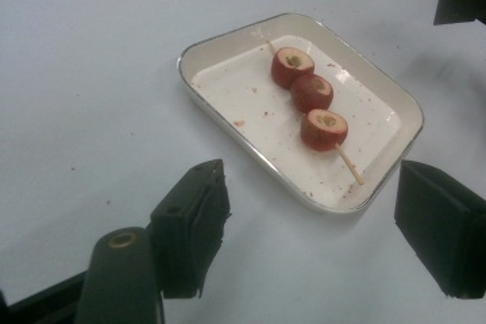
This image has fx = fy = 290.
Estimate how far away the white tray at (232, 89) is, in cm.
20.5
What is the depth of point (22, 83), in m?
0.161
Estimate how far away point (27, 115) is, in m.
0.152
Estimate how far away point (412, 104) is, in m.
0.241
